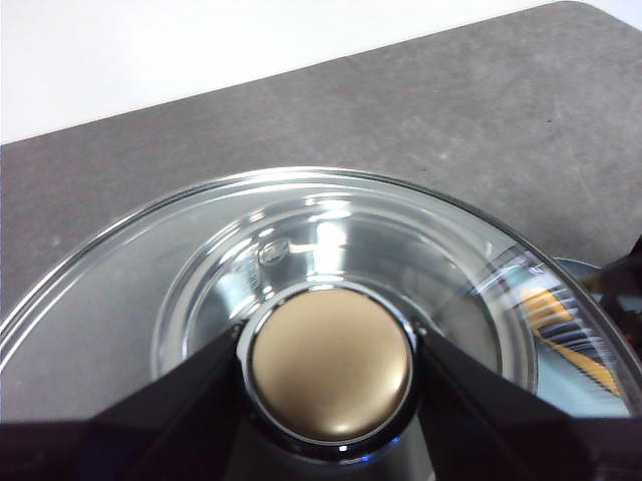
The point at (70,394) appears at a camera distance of twenty-one centimetres.
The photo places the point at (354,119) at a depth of sixty-six centimetres.
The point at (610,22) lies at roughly eighty-seven centimetres from the camera.
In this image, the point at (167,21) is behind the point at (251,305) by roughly forty-two centimetres.
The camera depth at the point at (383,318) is eleven centimetres.
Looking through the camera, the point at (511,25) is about eighty-four centimetres away.
